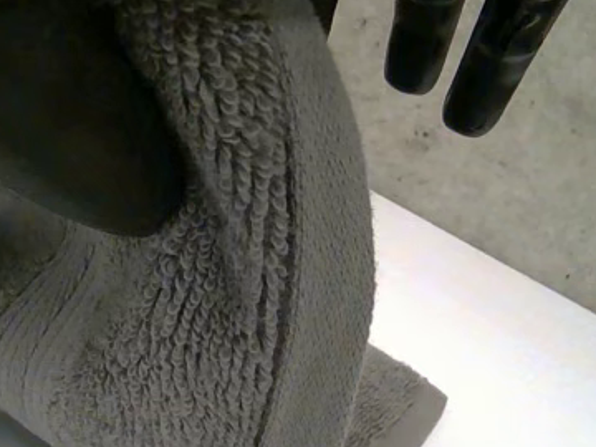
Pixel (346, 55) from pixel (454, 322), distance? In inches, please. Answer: Around 13.0 inches.
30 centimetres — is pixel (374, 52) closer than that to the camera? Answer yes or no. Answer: No.
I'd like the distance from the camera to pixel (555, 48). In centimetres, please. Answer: Around 63.8 centimetres.
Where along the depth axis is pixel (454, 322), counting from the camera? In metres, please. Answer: Around 0.541 metres.
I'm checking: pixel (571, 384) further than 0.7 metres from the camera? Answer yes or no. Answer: No.
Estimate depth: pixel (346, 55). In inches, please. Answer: Around 28.8 inches.
